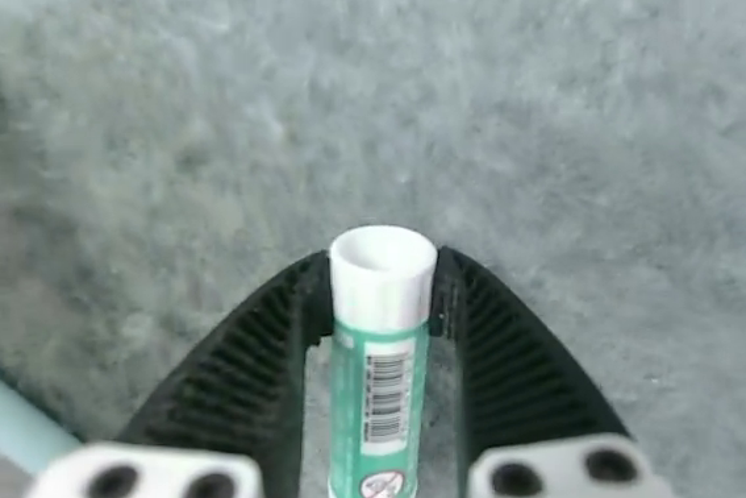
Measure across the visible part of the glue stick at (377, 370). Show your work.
True size ≈ 2.0 cm
Edges: (330, 370), (425, 370)
Size in pixels = 425 - 330 = 95 px
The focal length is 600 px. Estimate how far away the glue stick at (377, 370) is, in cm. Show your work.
Distance from the camera = focal length * true size / size in pixels = 600 * 2.0 / 95 = 12.6 cm
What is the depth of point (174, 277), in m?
0.15
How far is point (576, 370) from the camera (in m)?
0.10
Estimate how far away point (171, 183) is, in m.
0.14
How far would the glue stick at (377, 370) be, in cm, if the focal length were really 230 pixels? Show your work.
Distance from the camera = focal length * true size / size in pixels = 230 * 2.0 / 95 = 4.8 cm
